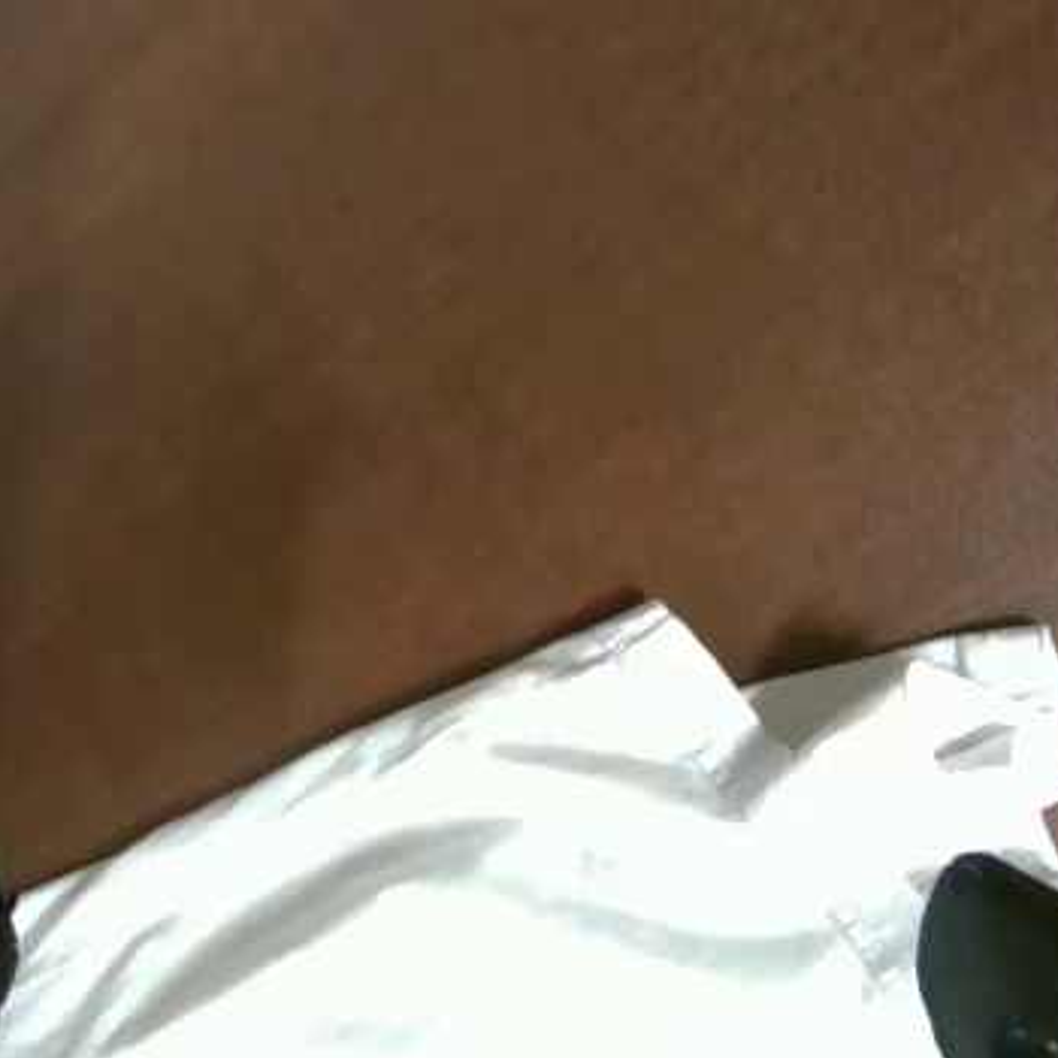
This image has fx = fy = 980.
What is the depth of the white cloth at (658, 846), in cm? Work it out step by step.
True size ~ 26.2 cm
Edges: (131, 846), (1050, 846)
Apparent size = 1050 - 131 = 919 px
Distance = focal length * true size / apparent size = 980 * 26.2 / 919 = 27.9 cm
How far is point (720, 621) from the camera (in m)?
0.265
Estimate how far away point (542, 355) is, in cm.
28.1
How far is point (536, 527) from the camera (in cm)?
28.0
